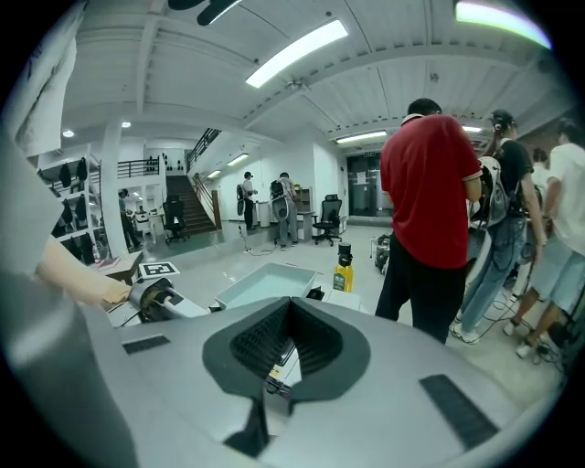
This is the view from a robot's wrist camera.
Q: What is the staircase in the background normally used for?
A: A staircase is normally used for walking between different levels of a building.
Q: Which is the closer of the two, pixel (362,192) or pixel (234,112)? Reply in plain English.
A: Depth-wise, of pixel (362,192) and pixel (234,112), the nearer is pixel (234,112).
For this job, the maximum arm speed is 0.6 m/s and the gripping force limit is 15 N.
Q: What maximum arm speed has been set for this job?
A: The maximum arm speed has been set to 0.6 m/s.
Q: Can you see whether pixel (227,190) or pixel (223,254) is farther from the camera? Reply in plain English.
A: When pixel (227,190) and pixel (223,254) are compared by camera distance, the farther is pixel (227,190).
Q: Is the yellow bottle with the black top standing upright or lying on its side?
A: The yellow bottle is standing upright.
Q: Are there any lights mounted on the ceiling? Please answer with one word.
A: Yes
Q: Depth reading at the point at pixel (266,284)? Reply in plain English.
A: The depth of the point at pixel (266,284) is 36 centimeters.
